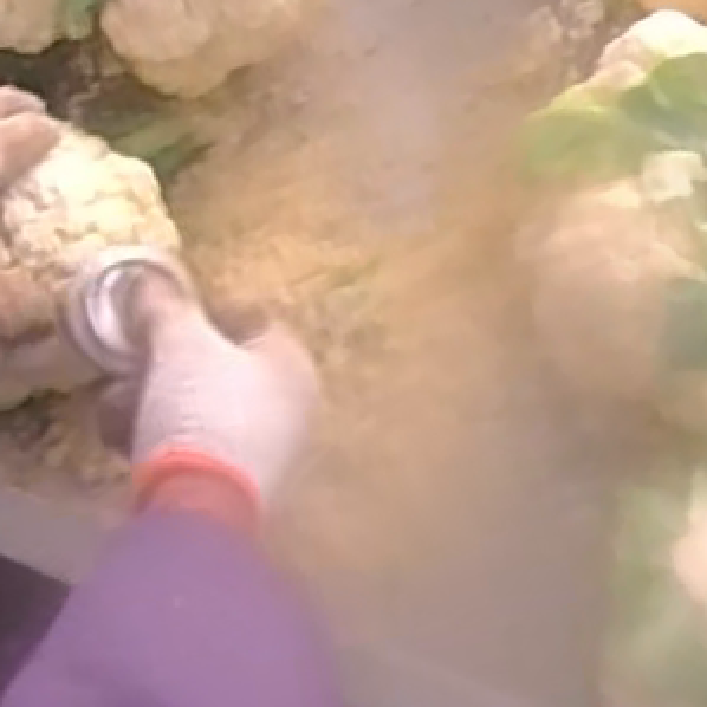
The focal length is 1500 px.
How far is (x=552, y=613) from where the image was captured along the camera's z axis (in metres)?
0.74

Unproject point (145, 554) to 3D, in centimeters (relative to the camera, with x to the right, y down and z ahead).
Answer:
(-7.6, 7.2, 55.7)

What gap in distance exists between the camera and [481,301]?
784 millimetres

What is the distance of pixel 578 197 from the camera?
664mm

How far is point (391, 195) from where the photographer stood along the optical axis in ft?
2.66

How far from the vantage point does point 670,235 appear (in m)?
0.65

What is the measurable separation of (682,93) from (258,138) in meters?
0.25

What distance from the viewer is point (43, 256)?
0.68m

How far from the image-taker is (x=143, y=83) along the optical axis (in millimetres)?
774

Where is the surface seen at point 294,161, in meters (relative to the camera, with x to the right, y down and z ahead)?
(-0.032, -0.104, 0.814)

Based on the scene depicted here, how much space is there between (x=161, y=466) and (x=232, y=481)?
0.093ft

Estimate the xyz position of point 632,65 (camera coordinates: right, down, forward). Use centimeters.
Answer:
(12.7, -13.0, 67.5)

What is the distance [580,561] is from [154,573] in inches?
10.56

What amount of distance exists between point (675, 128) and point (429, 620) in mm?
261

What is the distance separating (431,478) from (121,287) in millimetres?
188

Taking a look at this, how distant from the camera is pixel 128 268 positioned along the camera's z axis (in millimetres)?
688

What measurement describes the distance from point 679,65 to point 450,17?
22.4 cm

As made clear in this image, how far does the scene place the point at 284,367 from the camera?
658 millimetres
